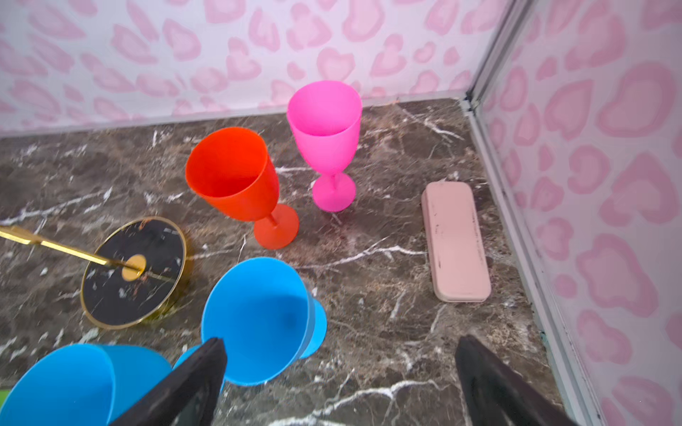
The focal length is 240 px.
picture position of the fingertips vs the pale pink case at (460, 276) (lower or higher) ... lower
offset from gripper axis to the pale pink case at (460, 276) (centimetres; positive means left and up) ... [-16.3, -12.1]
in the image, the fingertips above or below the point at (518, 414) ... above
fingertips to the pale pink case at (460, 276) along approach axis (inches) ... 7.2
